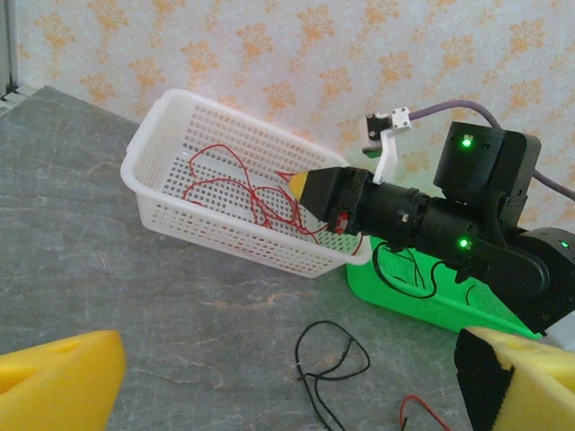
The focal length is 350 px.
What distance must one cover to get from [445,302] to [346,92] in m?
0.36

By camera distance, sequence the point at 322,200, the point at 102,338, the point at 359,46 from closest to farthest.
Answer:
the point at 102,338, the point at 322,200, the point at 359,46

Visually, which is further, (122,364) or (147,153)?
(147,153)

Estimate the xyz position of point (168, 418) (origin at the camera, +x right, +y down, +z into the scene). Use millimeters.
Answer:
(-114, 202, 349)

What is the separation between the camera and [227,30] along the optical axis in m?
0.53

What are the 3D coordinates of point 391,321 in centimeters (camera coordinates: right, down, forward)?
(17.8, 17.3, 58.2)

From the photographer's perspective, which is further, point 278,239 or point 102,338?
point 278,239

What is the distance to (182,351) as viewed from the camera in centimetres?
40.0

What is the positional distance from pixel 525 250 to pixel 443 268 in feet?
1.69

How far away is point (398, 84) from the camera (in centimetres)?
57.5

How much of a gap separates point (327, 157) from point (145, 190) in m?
0.36

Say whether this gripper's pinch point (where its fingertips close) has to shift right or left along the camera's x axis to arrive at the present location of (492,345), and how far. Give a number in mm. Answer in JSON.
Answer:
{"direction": "right", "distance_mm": 45}

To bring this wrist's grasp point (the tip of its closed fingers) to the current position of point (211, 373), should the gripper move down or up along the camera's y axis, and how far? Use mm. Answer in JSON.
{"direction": "down", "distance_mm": 143}

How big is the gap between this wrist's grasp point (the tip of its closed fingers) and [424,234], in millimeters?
263

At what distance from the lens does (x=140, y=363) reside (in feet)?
1.22

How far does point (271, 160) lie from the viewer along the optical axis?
0.66 m

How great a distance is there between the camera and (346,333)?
0.52 metres

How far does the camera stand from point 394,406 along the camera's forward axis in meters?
0.47

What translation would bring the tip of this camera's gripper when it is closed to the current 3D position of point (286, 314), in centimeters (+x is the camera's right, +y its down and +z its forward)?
(0.3, 10.4, 40.4)

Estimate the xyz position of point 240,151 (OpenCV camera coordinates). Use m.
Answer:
(-0.078, -0.118, 0.644)

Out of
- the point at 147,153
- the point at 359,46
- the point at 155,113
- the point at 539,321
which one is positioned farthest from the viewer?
the point at 359,46

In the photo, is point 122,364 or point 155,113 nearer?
point 122,364

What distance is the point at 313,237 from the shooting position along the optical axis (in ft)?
2.00

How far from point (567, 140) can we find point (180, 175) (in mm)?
679

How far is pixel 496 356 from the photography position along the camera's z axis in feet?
0.25

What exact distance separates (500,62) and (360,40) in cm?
22.1
